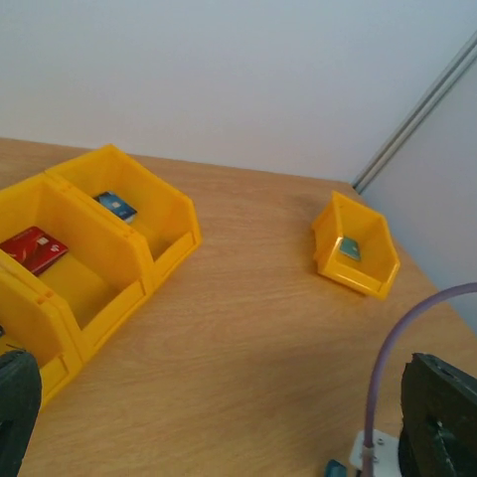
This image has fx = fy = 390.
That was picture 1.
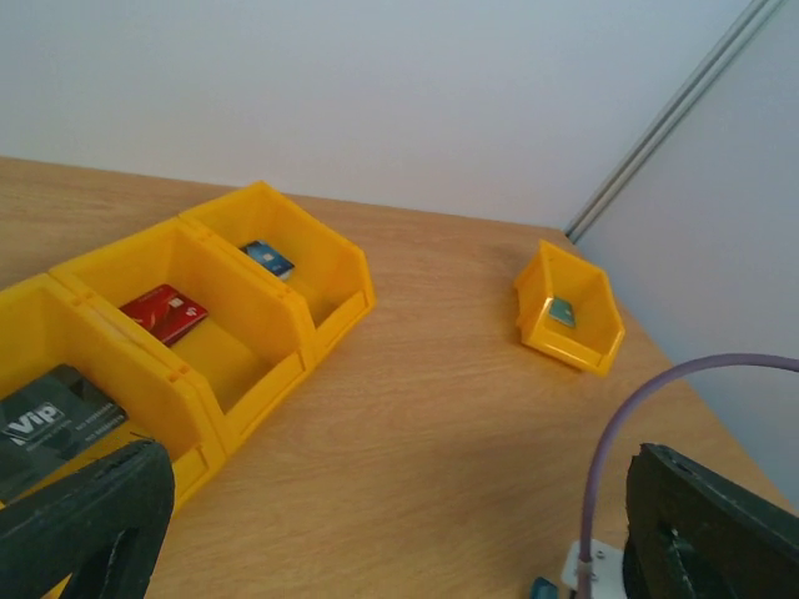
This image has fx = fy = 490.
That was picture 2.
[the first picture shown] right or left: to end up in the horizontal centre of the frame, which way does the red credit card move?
right
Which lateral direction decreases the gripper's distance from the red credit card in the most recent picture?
left
